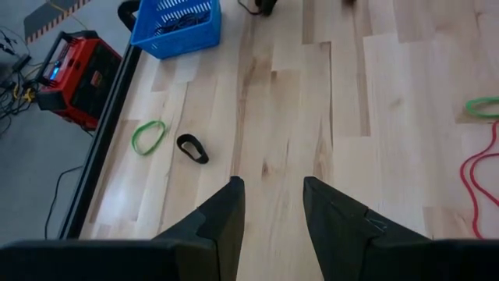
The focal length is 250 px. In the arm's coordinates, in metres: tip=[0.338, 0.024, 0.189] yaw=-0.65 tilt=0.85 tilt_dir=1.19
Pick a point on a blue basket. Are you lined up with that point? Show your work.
Blue basket: pixel (196, 37)
Going straight down, the gripper lands at: (314, 236)
Gap right in the picture: about -0.151 m
Gap up in the picture: about 0.307 m
Picture right, in the arm's axes = (cos(yaw), sin(yaw)) = (cos(-0.65), sin(-0.65)) = (0.796, -0.605)
Picture up, in the arm's axes = (-sin(yaw), cos(yaw)) = (0.605, 0.796)
Move = gap right * picture right + gap up * picture up = -0.151 * (0.796, -0.605) + 0.307 * (0.605, 0.796) = (0.066, 0.336) m
Goal = tip + move = (0.338, 0.024) + (0.066, 0.336) = (0.404, 0.360) m
Length of the move = sqrt(0.066^2 + 0.336^2) = 0.342 m
Lined up (within 0.02 m)? 0.342 >= 0.02, so no
